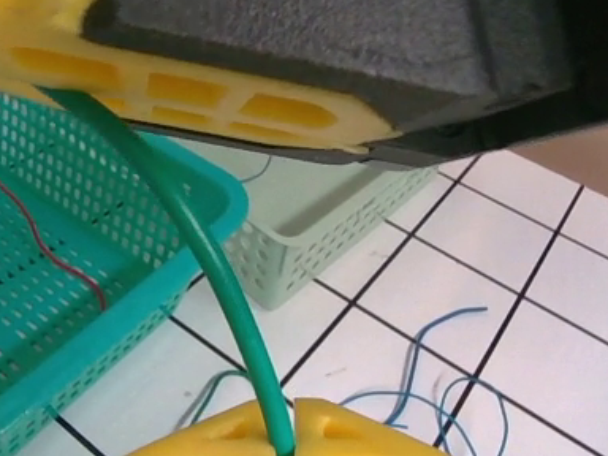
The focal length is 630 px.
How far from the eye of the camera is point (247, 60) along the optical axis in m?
0.05

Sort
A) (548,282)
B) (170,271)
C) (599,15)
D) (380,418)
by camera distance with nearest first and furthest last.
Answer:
(599,15), (170,271), (380,418), (548,282)

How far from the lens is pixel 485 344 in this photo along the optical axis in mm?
466

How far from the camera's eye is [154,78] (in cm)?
6.0

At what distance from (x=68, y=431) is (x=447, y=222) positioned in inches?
13.83

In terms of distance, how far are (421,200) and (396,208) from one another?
0.04 m

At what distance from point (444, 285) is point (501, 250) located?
7.6cm

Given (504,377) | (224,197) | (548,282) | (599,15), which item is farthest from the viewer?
(548,282)

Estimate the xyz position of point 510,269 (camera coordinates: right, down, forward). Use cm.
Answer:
(17.1, 3.4, 52.9)

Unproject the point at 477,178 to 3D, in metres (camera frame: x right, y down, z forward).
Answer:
(0.169, -0.049, 0.617)

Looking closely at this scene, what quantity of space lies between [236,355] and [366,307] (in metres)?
0.11

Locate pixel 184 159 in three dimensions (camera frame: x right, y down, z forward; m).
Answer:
(-0.077, -0.044, 0.397)

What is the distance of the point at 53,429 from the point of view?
1.196 ft

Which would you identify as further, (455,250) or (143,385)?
(455,250)

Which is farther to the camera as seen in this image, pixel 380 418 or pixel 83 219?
pixel 83 219

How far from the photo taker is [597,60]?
0.07m

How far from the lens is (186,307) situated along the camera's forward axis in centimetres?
44.4

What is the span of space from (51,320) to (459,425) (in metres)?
0.28

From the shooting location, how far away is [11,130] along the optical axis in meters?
0.48

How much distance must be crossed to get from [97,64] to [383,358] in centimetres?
40.6

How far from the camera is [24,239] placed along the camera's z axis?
46.0 centimetres

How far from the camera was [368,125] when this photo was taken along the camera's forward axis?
0.07 m
